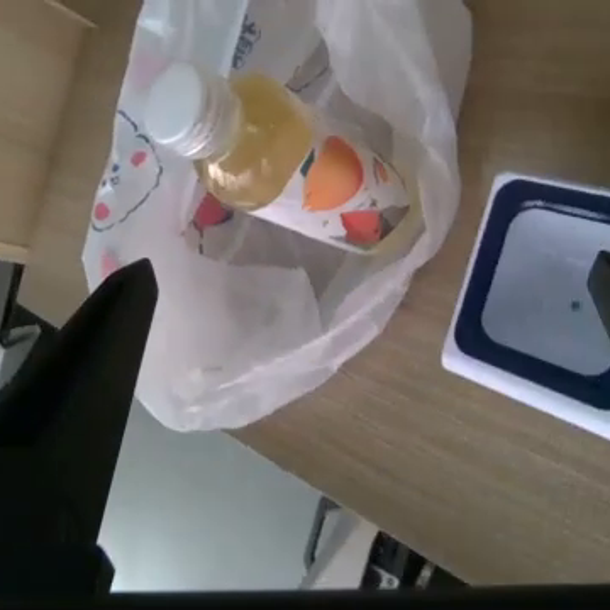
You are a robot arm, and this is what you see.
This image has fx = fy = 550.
1. Would you be wrong to say the white cap seen at [190, 107] is in neither the centre nor the left of the picture?
Yes
2. Is it untrue that the bottle seen at [288, 168] is not right of the white cap seen at [190, 107]?
Yes
